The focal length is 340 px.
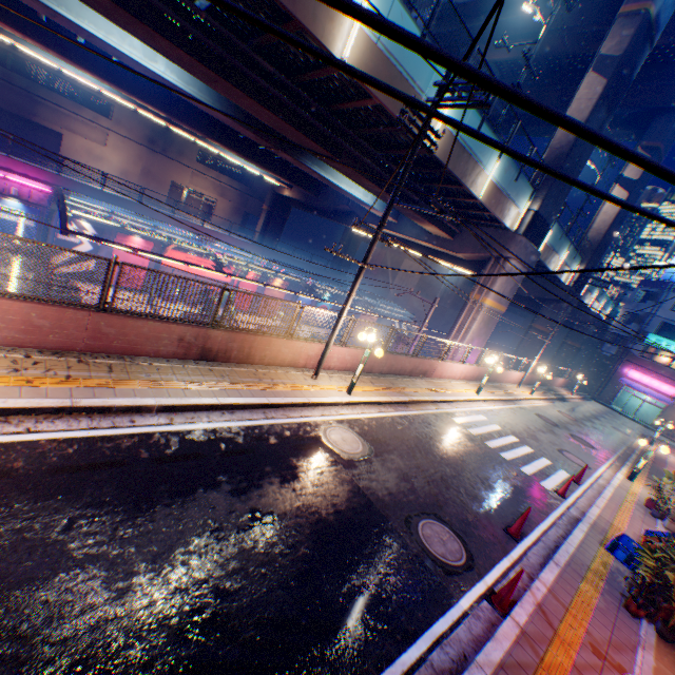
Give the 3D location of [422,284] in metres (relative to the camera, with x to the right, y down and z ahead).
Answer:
(9.19, -5.77, 36.53)

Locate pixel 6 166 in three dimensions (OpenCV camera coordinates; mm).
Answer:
(-20788, -10775, 21219)

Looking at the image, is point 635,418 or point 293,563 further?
point 635,418

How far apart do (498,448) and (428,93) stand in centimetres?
1378

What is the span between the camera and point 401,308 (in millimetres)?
36250

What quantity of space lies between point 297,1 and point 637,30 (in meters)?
20.7

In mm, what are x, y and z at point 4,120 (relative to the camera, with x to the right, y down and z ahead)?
(-34569, -22517, 35062)

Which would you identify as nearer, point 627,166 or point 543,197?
point 543,197

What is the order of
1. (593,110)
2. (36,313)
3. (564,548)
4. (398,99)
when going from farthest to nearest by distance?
(593,110)
(564,548)
(36,313)
(398,99)

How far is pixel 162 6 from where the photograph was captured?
31.6 ft

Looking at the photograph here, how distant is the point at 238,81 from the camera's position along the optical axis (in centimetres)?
1184

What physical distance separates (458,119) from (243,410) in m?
14.3

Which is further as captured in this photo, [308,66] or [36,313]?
[308,66]

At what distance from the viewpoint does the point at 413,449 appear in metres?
10.2

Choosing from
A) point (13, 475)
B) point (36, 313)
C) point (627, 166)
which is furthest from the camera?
point (627, 166)

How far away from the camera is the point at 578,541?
8.77 meters

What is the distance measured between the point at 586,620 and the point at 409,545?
349cm

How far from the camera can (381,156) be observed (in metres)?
16.4

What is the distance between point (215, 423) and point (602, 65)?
2685 centimetres

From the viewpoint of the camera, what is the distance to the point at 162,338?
8.40 metres

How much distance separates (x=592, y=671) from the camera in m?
5.31

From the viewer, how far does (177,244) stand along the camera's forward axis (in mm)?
19188

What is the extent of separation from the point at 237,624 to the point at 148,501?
2188 mm
